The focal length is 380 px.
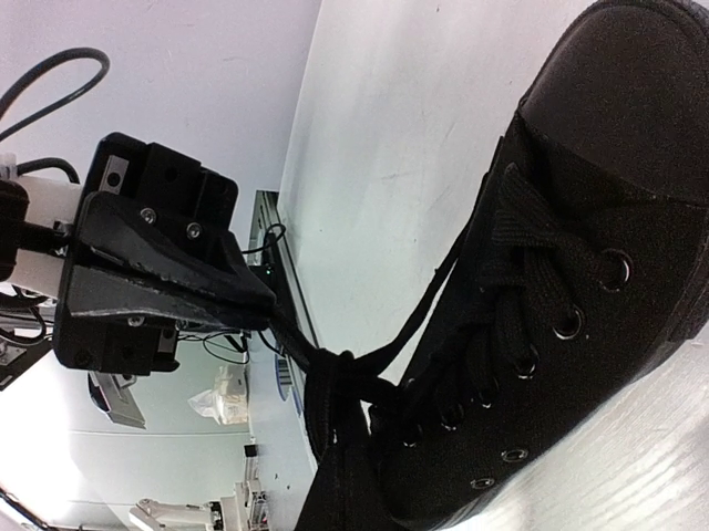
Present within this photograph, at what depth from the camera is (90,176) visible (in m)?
0.135

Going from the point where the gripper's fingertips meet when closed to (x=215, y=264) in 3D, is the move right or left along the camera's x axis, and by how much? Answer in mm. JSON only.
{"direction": "left", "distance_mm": 54}

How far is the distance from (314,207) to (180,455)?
6.138 feet

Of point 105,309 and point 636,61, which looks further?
point 105,309

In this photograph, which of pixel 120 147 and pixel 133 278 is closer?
pixel 133 278

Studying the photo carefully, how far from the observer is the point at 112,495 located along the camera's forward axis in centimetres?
188.6

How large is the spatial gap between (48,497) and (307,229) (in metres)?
3.107

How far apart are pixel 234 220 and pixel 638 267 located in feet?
2.156

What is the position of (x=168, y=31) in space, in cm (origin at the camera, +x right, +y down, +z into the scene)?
(-25.2, -33.4, 43.1)

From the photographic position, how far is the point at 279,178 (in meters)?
0.630

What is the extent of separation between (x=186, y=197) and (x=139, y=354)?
7.4cm

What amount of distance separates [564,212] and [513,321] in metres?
0.031

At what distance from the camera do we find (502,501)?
0.476 ft

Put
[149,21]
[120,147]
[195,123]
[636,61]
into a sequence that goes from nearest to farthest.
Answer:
[636,61]
[120,147]
[149,21]
[195,123]

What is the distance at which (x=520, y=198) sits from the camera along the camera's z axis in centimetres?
9.7

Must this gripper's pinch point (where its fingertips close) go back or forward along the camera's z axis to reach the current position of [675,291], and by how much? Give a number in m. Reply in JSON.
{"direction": "back", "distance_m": 0.032}

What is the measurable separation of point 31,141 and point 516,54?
2.192 feet

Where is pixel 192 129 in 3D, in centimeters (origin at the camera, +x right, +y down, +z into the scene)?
(-24.0, -21.2, 53.5)

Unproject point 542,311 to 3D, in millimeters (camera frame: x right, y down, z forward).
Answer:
(48, 11, 85)

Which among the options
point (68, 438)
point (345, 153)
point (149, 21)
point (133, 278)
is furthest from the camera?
point (68, 438)

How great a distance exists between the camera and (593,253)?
0.236 ft

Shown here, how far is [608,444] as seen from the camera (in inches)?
3.99

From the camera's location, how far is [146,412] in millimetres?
1501

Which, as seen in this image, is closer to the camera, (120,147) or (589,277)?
(589,277)

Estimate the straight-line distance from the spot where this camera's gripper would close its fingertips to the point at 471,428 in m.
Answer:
0.036

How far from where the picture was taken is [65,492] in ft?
6.036

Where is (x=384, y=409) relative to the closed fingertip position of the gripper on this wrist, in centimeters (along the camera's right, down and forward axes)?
(1.0, -0.4, 2.4)
